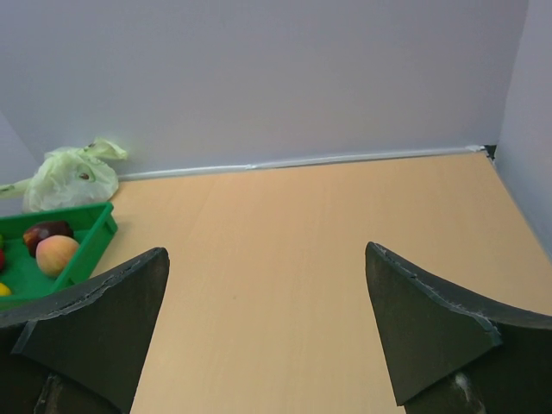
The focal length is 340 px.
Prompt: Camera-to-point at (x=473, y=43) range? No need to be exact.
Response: About 23 inches.

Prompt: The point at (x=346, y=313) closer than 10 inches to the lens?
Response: Nope.

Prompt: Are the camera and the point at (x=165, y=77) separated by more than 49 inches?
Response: Nope.

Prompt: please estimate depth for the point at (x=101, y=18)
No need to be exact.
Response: About 27 inches.

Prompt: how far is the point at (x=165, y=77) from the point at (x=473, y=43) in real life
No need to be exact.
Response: About 24 inches.

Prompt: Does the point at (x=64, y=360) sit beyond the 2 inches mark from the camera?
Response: Yep.

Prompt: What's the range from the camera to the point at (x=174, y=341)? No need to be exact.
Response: About 19 inches.

